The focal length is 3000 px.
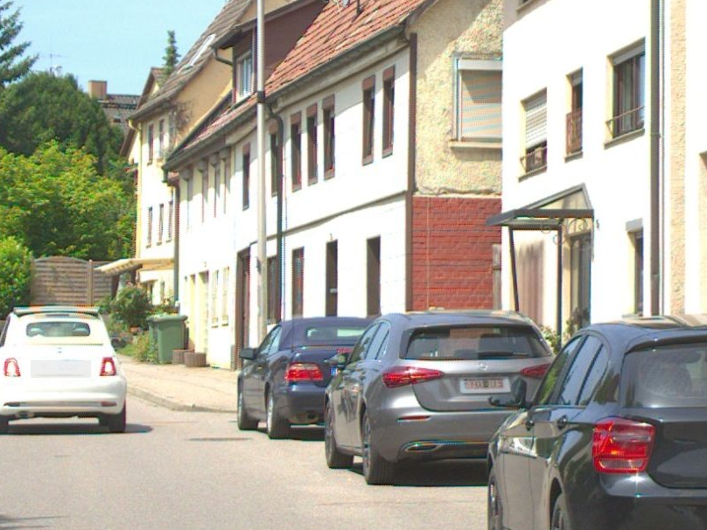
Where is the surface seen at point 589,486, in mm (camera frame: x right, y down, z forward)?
(1061, 992, 13499)

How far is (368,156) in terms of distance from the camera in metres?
48.8

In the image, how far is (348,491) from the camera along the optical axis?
78.8 ft

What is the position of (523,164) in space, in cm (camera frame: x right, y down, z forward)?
(250, -145, 4404)

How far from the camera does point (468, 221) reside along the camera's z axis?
144ft

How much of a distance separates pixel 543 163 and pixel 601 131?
375cm

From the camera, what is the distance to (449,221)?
43792 mm

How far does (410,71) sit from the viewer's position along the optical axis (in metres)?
45.8

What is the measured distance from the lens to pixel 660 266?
3550cm

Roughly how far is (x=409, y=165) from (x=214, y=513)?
2427 cm

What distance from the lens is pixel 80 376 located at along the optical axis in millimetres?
35025

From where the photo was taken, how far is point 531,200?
42944 mm

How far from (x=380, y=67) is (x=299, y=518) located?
87.5ft

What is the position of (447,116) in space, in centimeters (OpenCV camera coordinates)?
(138, -215, 4390)

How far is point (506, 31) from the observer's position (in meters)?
44.1
